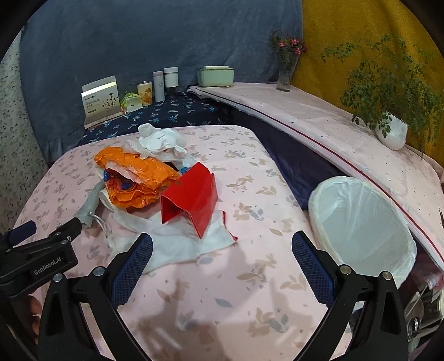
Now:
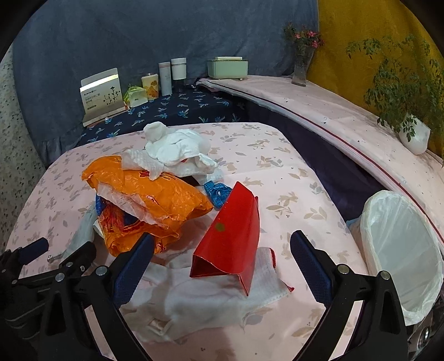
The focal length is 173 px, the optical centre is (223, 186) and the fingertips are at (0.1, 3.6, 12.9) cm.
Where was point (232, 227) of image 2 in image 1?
[189, 185]
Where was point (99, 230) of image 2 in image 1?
[103, 195]
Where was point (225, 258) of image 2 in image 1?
[181, 200]
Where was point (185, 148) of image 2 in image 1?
[166, 141]
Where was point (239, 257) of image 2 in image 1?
[189, 202]
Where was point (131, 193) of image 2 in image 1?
[128, 165]
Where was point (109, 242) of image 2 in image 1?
[111, 194]
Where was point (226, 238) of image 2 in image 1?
[183, 189]
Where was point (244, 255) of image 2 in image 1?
[195, 202]
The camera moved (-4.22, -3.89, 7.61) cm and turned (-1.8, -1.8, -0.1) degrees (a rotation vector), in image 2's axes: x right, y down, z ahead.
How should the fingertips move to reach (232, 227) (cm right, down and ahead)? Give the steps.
Same point in image 1: (189, 185)
Lens distortion: small
With the camera's turn undone = (189, 185) rotated by (1.8, 1.8, 0.1) degrees = (195, 180)
Parallax in y = 180 - 227 = -47 px
Pixels from centre = 180 - 186 = -6 px
Depth = (focal length · move down - pixels from centre · move ahead) / parallax = (173 · (-3.89) - (-6) · 7.61) / (-47) = (-672.97 - (-45.66)) / (-47) = -627.31 / (-47) = 13.3 cm
Right of the camera = (x - centre x) · depth / focal length = (232 - 223) · 13.3 / 173 = 0.7 cm
Down from the camera = (y - centre y) · depth / focal length = (227 - 186) · 13.3 / 173 = 3.2 cm
Offset = (right, down, depth) - fingertips = (0.7, 3.2, 13.3) - (0.1, 3.6, 12.9) = (0.6, -0.4, 0.4) cm
Would closing now pinch that exact spot? yes
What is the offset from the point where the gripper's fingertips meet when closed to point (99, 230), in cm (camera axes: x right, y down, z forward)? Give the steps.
Same point in image 1: (103, 195)
Lens distortion: too large to triangulate
Depth by eye ≈ 13.4 cm
Right of the camera ≈ -12.3 cm
Down from the camera ≈ 4.3 cm
Offset = (right, down, depth) - fingertips = (-12.3, 4.3, 13.4) - (0.1, 3.6, 12.9) = (-12.4, 0.7, 0.5) cm
Would closing now pinch that exact spot? no
